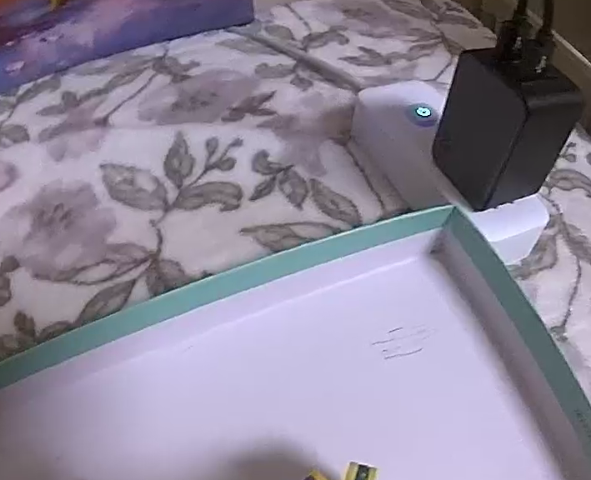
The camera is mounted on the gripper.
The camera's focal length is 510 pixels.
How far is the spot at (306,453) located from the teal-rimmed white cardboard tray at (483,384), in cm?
8.2 centimeters
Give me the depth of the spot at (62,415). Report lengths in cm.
19.0 centimeters
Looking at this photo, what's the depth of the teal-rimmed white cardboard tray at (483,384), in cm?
20.1 centimeters
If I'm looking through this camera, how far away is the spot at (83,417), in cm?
19.0 centimeters
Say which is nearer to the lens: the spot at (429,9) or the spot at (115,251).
the spot at (115,251)
